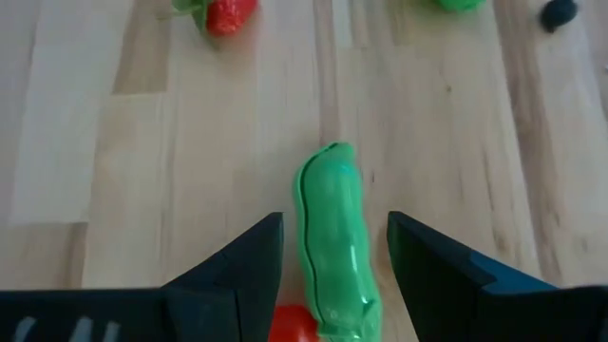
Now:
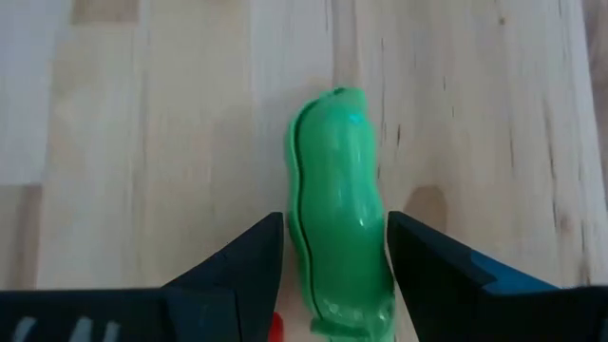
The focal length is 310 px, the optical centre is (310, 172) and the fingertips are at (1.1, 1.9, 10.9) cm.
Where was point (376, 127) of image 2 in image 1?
[360, 174]
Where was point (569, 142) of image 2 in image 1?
[502, 180]
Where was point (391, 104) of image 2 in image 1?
[366, 154]
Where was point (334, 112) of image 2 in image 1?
[330, 163]
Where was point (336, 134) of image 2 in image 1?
[331, 180]
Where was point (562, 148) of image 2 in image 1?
[498, 185]
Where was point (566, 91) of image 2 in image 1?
[499, 141]
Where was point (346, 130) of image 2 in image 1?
[339, 177]
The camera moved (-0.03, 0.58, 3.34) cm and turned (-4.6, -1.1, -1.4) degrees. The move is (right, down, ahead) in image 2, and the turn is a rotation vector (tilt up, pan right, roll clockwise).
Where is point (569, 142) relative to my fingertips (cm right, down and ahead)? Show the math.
Match in image 1: (502, 180)
Lens distortion: small
Without the rotation = (502, 180) rotated by (4.6, 1.1, 1.4) degrees = (510, 160)
Shift in x = 510 - 569 = -59 px
Pixels from centre = 510 - 310 = 200 px
Depth = (focal length * move right - pixels from centre * move ahead) / shift = (310 * (-0.03) - 200 * 3.34) / (-59) = (-9.3 - 668) / (-59) = -677.3 / (-59) = 11.5 cm
Right of the camera = (x - centre x) * depth / focal length = (569 - 310) * 11.5 / 310 = 9.6 cm
Down from the camera = (y - centre y) * depth / focal length = (142 - 172) * 11.5 / 310 = -1.1 cm
Offset = (right, down, depth) - fingertips = (9.6, -1.1, 11.5) - (1.1, 1.9, 10.9) = (8.5, -3.0, 0.6) cm
Would closing now pinch that exact spot? no
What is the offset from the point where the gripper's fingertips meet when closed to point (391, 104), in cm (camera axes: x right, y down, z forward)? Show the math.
Match in image 1: (366, 154)
Lens distortion: small
Without the rotation = (366, 154) rotated by (4.6, 1.1, 1.4) degrees = (373, 130)
Shift in y = 130 - 104 = 26 px
Pixels from centre = 130 - 172 = -42 px
Depth = (focal length * move down - pixels from centre * move ahead) / shift = (310 * 0.58 - (-42) * 3.34) / 26 = (179.8 - (-140.28)) / 26 = 320.08 / 26 = 12.3 cm
Right of the camera = (x - centre x) * depth / focal length = (391 - 310) * 12.3 / 310 = 3.2 cm
Down from the camera = (y - centre y) * depth / focal length = (104 - 172) * 12.3 / 310 = -2.7 cm
Offset = (right, down, depth) - fingertips = (3.2, -2.7, 12.3) - (1.1, 1.9, 10.9) = (2.1, -4.6, 1.4) cm
Would closing now pinch that exact spot? no
